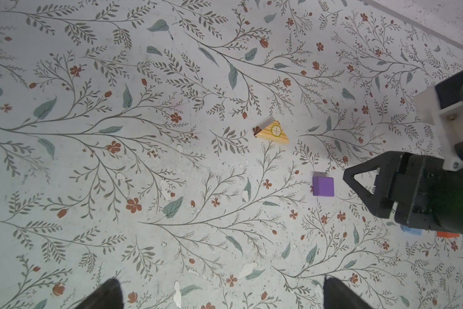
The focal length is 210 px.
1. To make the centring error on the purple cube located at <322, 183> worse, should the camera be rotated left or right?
left
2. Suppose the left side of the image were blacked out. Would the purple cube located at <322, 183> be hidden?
no
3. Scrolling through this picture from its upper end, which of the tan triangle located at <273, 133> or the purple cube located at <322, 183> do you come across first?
the tan triangle
